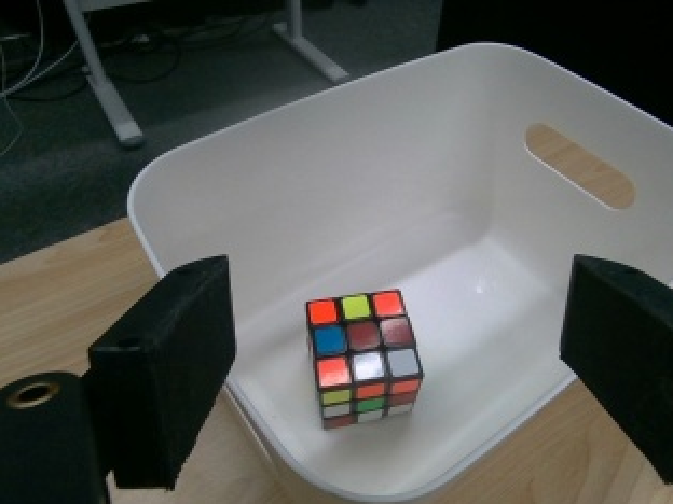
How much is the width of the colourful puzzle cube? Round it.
2 in
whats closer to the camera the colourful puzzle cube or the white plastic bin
the colourful puzzle cube
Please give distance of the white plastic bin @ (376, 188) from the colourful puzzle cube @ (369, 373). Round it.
5 in
